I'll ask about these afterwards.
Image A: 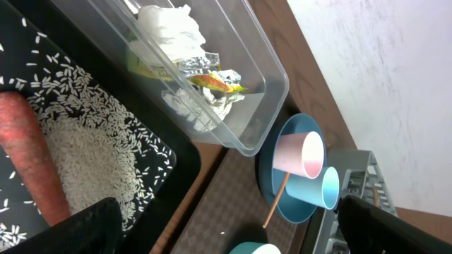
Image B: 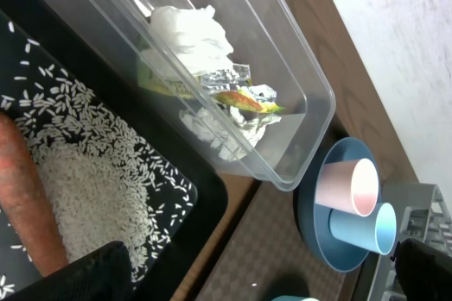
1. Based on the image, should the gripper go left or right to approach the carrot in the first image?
left
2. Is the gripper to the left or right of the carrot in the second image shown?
right
